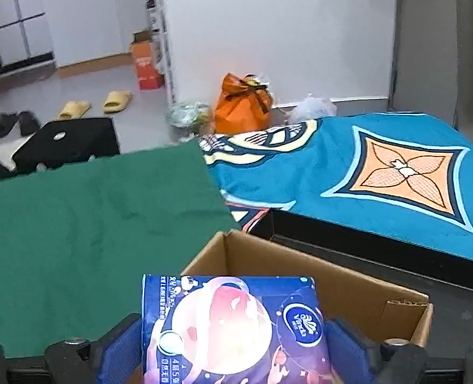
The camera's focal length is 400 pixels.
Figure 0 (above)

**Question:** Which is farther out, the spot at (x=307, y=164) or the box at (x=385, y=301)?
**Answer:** The spot at (x=307, y=164).

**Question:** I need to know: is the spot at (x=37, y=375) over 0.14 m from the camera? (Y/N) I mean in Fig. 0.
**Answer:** N.

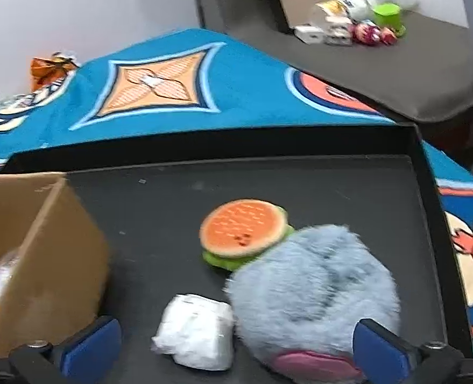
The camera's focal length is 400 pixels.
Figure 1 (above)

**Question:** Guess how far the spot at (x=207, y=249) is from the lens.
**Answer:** About 0.260 m.

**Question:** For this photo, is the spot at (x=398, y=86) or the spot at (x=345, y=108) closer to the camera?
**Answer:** The spot at (x=345, y=108).

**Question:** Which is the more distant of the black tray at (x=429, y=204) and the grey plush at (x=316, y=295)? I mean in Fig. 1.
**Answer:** The black tray.

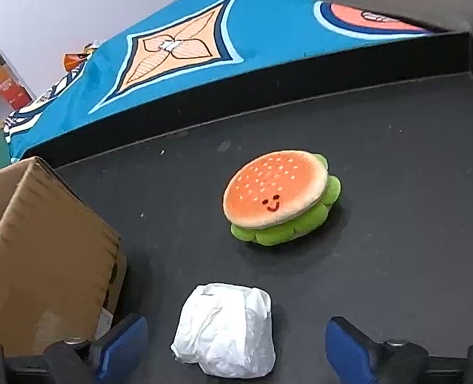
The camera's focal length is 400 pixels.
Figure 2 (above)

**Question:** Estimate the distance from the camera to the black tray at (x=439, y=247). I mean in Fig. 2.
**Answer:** About 0.176 m.

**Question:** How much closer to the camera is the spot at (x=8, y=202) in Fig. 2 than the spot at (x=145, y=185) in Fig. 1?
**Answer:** 0.142 m.

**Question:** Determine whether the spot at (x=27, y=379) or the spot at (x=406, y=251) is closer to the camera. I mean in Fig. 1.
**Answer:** The spot at (x=27, y=379).

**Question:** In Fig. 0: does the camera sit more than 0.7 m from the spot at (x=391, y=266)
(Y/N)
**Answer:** N.

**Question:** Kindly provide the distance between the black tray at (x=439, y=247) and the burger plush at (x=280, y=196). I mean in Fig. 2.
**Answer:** About 0.082 m.

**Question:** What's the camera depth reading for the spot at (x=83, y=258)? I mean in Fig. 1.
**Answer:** About 0.232 m.

